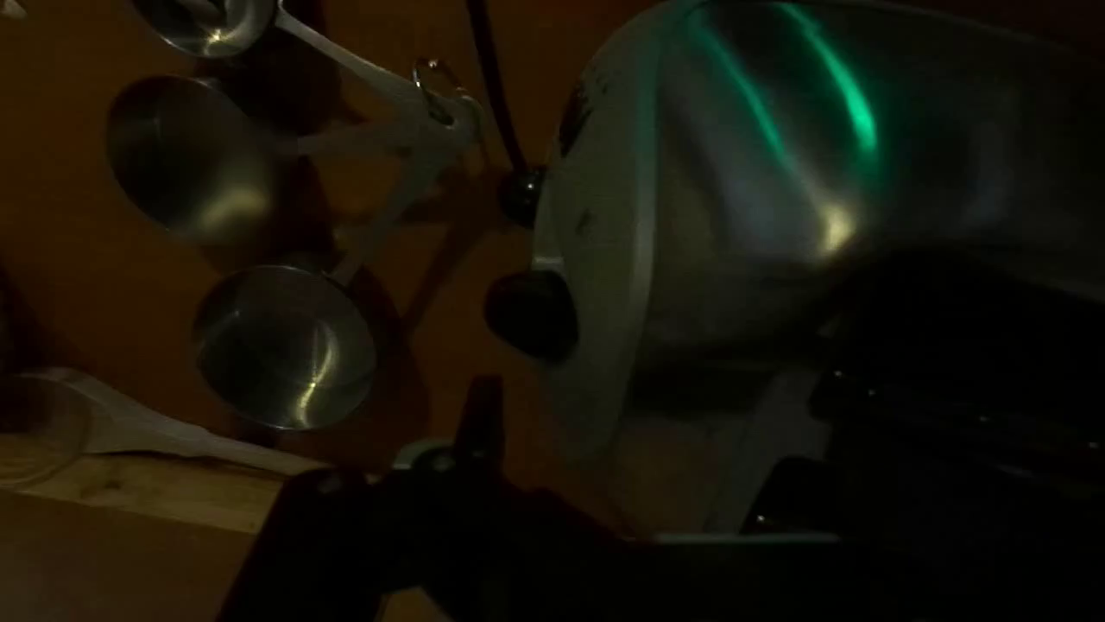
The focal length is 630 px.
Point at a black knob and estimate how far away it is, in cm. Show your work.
Position in the image: (527, 305)
Endpoints: (521, 273), (538, 358)
Span in pixels = sqrt((538 - 521)^2 + (358 - 273)^2) = 87 px
Physical span ≈ 2.2 cm
Depth = focal length * physical span / span in pixels = 630 * 2.2 / 87 = 15.9 cm
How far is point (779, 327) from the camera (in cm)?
13.0
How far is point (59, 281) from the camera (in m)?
0.35
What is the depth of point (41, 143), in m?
0.31
